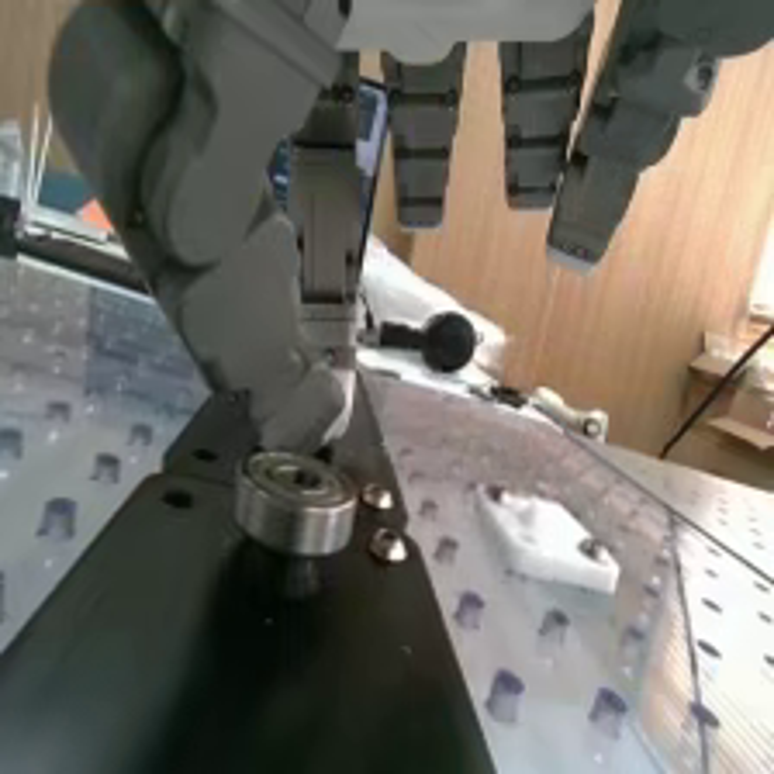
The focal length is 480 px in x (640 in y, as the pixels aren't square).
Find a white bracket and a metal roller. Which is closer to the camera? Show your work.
White bracket: at (547, 540), depth ≈ 15.5 cm
Metal roller: at (298, 502), depth ≈ 8.5 cm
Compare the depths: 8.5 < 15.5
Closer: metal roller
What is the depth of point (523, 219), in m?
2.65
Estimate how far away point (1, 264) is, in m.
0.31
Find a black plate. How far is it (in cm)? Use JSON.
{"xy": [347, 675], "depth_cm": 7.6}
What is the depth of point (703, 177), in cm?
287.6
